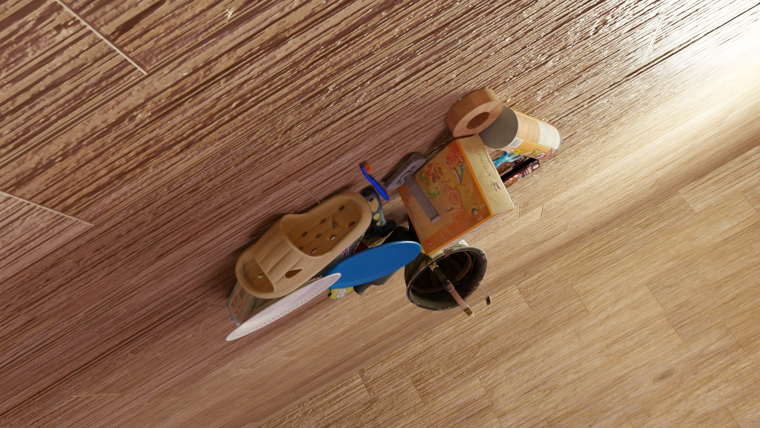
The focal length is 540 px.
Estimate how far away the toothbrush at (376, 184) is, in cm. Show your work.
Edges: (362, 162), (387, 201)
Real size across the line of sight ~ 8.1 cm
Apparent size = sqrt((387 - 362)**2 + (201 - 162)**2) = 46 px
Distance from the camera = focal length * real size / apparent size = 540 * 8.1 / 46 = 95.1 cm
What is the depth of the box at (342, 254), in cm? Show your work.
Edges: (310, 280), (364, 232)
Real size across the line of sight ~ 14.2 cm
Apparent size = sqrt((364 - 310)**2 + (280 - 232)**2) = 72 px
Distance from the camera = focal length * real size / apparent size = 540 * 14.2 / 72 = 106.5 cm
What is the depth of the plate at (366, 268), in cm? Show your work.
Edges: (329, 287), (420, 252)
Real size across the line of sight ~ 20.6 cm
Apparent size = sqrt((420 - 329)**2 + (287 - 252)**2) = 97 px
Distance from the camera = focal length * real size / apparent size = 540 * 20.6 / 97 = 114.7 cm
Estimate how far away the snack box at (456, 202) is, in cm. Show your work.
Edges: (408, 214), (496, 169)
Real size across the line of sight ~ 17.9 cm
Apparent size = sqrt((496 - 408)**2 + (214 - 169)**2) = 99 px
Distance from the camera = focal length * real size / apparent size = 540 * 17.9 / 99 = 97.6 cm
